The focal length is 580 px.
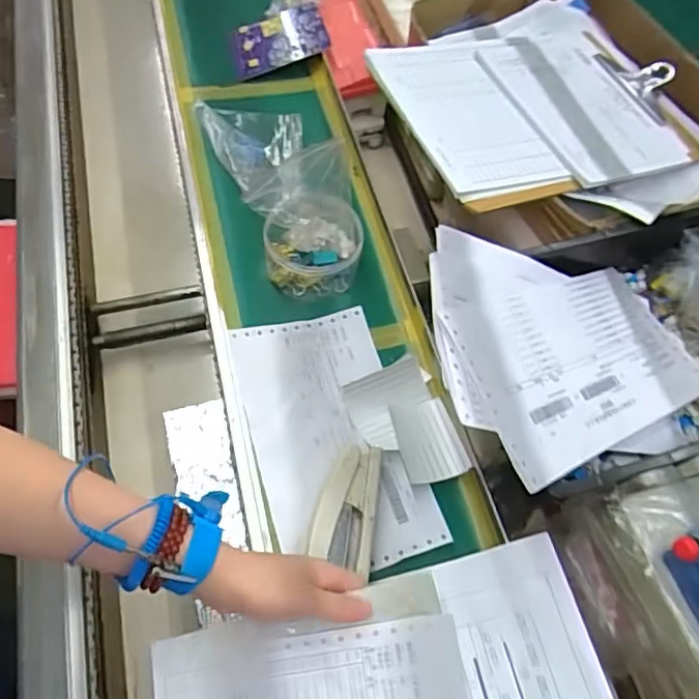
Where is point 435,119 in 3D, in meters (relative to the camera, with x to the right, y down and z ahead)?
(0.081, -0.217, 0.550)

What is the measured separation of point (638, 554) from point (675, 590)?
3.4 cm

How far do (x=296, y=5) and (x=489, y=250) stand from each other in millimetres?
529

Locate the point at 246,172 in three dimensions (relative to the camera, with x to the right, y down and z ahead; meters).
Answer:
(-0.117, -0.202, 0.662)

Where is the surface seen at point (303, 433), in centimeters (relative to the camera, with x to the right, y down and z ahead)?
(-4.1, 7.6, 52.8)

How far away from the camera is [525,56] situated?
0.630 meters

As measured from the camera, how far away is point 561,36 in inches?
26.26

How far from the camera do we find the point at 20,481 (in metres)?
0.330

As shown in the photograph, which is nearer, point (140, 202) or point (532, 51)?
point (532, 51)

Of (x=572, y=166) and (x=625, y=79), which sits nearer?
(x=572, y=166)

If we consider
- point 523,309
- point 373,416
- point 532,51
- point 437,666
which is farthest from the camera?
point 532,51

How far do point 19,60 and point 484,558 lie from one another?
0.884m

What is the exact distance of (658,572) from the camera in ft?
1.502

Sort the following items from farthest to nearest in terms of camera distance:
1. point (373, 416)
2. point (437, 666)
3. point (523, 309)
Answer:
point (373, 416) → point (523, 309) → point (437, 666)

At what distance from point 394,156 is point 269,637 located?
646 mm

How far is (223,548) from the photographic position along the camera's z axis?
0.388 meters

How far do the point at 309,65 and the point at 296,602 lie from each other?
638 mm

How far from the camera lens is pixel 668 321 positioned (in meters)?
0.550

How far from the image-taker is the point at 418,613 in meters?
0.422

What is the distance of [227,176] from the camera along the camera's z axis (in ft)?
2.201

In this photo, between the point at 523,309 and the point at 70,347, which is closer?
the point at 523,309

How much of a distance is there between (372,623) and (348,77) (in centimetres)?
67.3

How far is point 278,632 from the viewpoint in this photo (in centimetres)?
41.9
